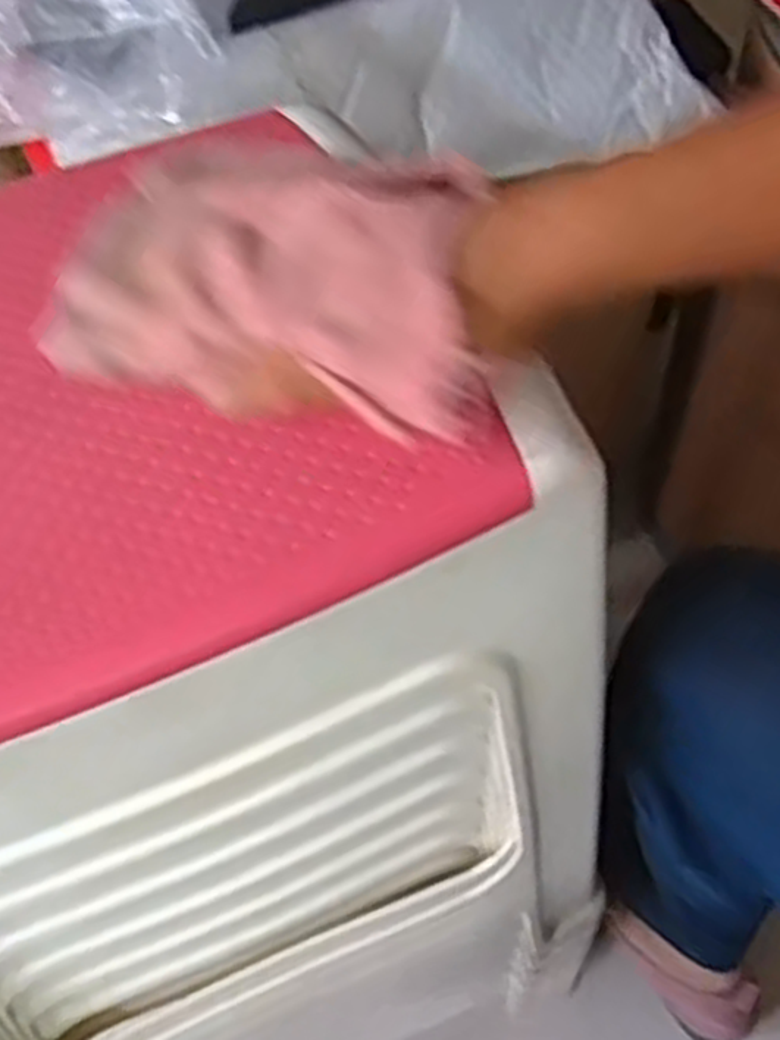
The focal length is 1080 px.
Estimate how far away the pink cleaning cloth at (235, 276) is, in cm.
37.4
